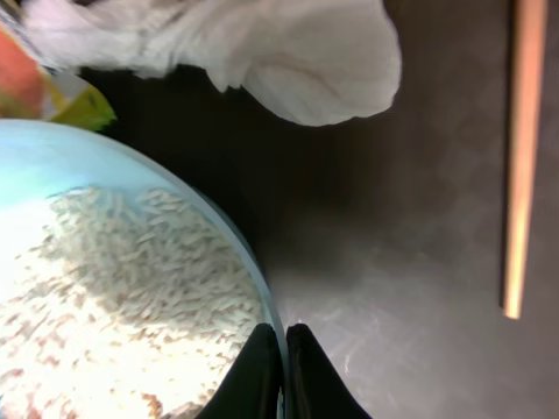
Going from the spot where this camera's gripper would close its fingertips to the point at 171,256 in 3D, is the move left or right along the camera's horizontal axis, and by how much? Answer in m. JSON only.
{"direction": "left", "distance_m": 0.031}

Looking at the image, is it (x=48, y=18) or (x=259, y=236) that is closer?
(x=48, y=18)

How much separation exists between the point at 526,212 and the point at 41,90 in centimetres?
15.9

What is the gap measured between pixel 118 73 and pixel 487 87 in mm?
119

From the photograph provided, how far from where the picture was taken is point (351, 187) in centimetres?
12.6

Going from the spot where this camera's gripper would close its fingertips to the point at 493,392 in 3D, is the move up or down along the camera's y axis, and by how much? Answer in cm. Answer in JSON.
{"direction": "down", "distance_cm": 3.2}

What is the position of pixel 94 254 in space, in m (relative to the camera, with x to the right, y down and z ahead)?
(-0.056, 0.014, 0.114)

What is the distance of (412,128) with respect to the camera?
0.123 meters

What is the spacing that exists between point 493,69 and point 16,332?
169 mm

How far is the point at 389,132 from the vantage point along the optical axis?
123 millimetres

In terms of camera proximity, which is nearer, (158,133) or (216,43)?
(216,43)

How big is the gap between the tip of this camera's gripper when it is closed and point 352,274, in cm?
4.6

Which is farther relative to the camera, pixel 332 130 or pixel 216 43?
pixel 332 130

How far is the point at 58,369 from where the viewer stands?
0.114m

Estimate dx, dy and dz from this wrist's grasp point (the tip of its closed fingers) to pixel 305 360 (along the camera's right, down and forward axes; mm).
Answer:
(7, -5, -23)

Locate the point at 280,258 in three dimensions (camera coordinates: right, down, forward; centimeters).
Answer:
(0.0, 1.7, 13.0)

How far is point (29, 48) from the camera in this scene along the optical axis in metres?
0.108

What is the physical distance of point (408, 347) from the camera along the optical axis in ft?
0.439

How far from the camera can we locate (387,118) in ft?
0.403

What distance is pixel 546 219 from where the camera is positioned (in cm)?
12.6

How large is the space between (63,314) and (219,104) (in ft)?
0.267

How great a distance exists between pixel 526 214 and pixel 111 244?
0.134 meters

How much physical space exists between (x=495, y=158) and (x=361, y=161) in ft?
0.144

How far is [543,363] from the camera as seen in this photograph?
0.133m

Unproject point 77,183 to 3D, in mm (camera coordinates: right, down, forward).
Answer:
(-60, -8, 111)
